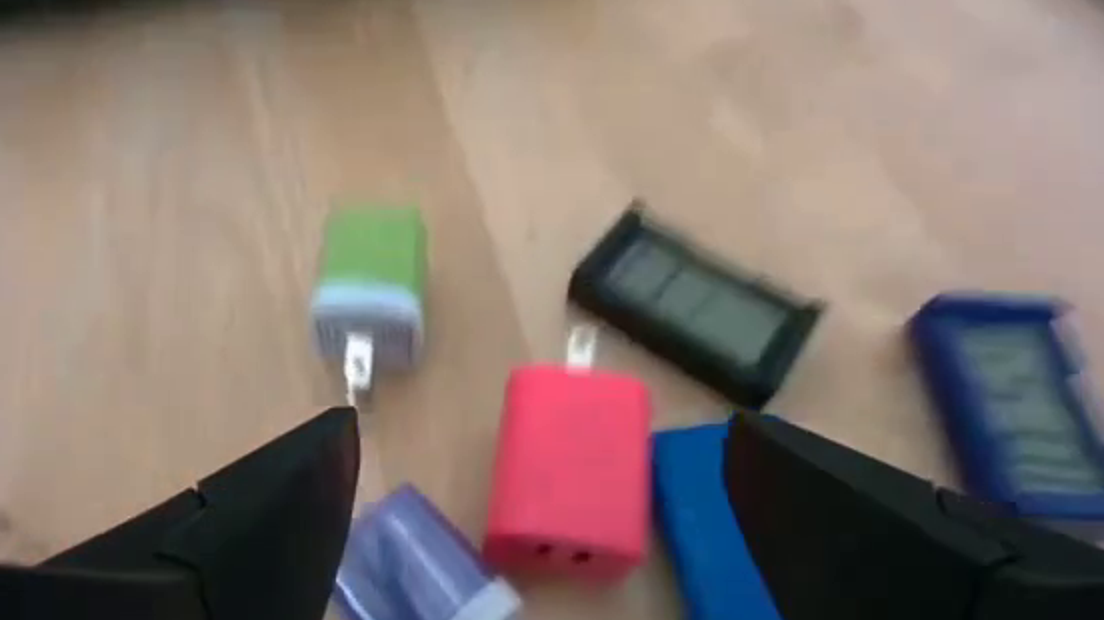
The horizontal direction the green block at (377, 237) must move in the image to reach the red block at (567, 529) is right.
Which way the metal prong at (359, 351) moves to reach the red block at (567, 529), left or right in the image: right.
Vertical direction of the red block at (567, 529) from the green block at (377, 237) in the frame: down
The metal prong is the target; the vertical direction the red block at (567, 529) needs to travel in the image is up.
